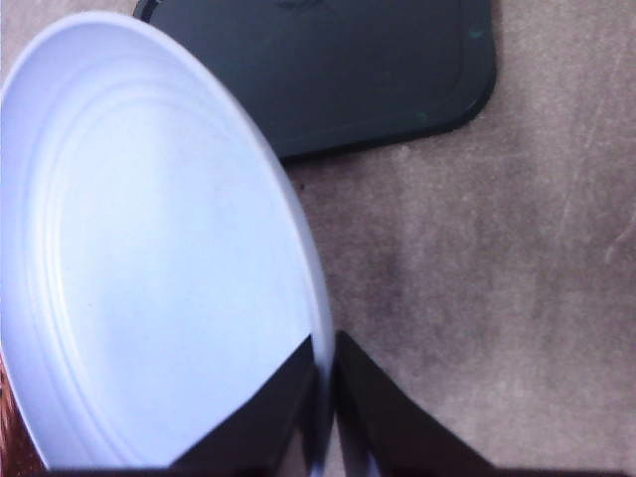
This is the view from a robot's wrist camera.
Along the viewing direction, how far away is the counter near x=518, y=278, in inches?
7.0 in.

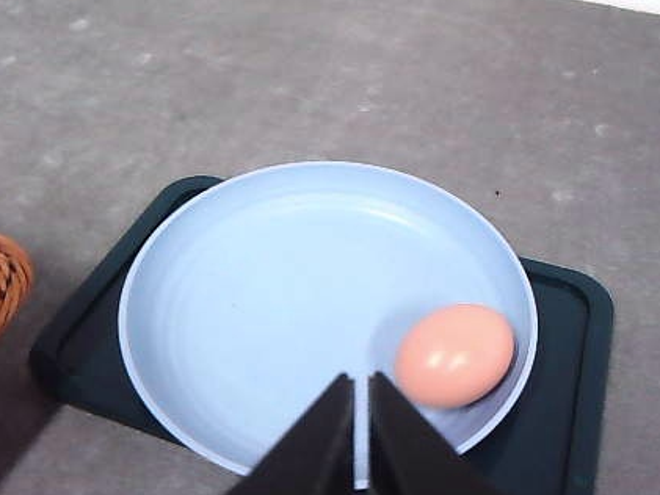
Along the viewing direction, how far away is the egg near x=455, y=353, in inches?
12.2 in.

